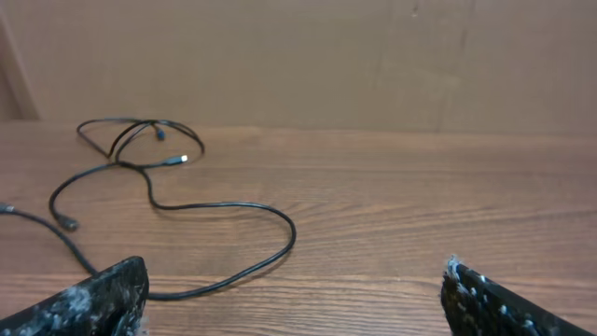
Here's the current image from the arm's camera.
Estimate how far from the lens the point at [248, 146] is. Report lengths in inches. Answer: Its depth is about 21.2 inches.
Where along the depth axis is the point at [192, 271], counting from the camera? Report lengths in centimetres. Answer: Around 29.9 centimetres.
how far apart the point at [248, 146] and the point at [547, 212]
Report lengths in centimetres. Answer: Best guess: 45.6 centimetres.
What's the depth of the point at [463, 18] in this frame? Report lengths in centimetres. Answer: That's 52.7 centimetres.
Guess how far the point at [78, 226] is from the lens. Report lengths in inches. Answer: Maybe 13.7 inches.
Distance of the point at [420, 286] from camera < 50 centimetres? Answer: Yes
